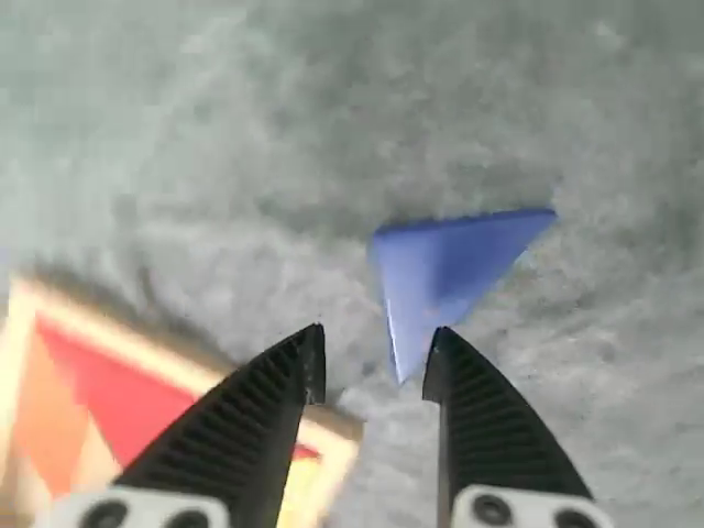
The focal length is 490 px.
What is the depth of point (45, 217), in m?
0.16
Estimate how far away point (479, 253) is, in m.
0.14
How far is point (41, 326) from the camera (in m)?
0.17
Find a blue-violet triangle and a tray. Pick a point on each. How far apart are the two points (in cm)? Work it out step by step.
Blue-violet triangle: pixel (451, 265), depth: about 14.1 cm
Tray: pixel (336, 422), depth: about 16.3 cm
Difference across the image: about 6.2 cm
Depth difference = 16.3 - 14.1 = 2.2 cm
Straight-line distance = sqrt(difference across the image^2 + depth difference^2) = sqrt(6.2^2 + 2.2^2) = 6.6 cm
